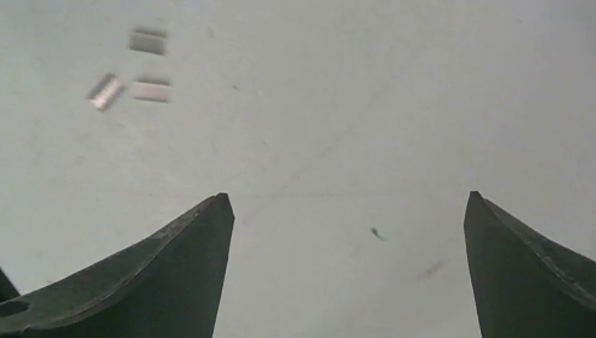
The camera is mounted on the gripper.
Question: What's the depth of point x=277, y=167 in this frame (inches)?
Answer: 15.0in

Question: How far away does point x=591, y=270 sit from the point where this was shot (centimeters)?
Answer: 8.9cm

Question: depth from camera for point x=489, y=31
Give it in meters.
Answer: 0.345m

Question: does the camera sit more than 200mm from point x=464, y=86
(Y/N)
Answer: Y

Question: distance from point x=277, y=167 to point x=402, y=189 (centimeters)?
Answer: 9.1cm

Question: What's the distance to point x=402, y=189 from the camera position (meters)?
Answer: 0.365m

